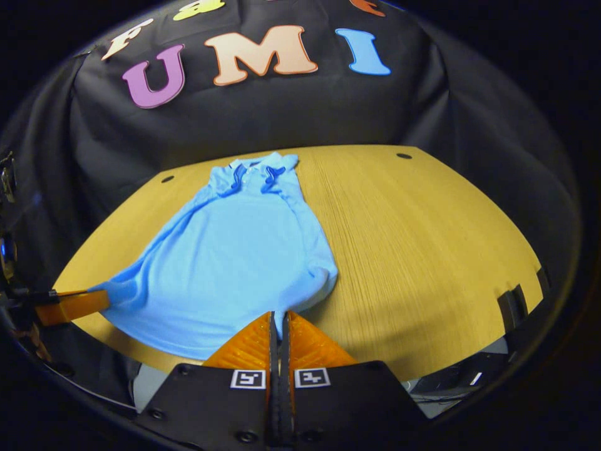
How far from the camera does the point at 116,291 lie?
0.589 feet

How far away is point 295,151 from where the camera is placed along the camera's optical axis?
26.68 inches

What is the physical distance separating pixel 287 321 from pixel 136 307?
9.23 inches

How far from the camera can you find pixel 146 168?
2.128ft

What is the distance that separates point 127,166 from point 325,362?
0.98 m

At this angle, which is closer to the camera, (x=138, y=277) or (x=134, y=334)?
(x=134, y=334)

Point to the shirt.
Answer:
(240, 264)

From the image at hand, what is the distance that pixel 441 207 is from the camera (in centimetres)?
34.0

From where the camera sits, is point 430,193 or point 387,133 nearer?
point 430,193

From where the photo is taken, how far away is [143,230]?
0.35 meters

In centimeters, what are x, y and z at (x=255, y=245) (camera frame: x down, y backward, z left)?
(3.4, -29.9, 6.8)

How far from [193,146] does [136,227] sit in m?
0.47

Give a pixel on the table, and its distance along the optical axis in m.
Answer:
[427, 250], 0.257 m

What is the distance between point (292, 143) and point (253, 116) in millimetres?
184

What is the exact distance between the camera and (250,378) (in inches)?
2.24

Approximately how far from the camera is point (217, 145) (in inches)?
26.54

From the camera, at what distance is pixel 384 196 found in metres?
0.38

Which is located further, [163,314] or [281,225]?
[281,225]

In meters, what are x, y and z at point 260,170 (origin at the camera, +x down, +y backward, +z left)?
(-0.176, -0.531, 0.109)
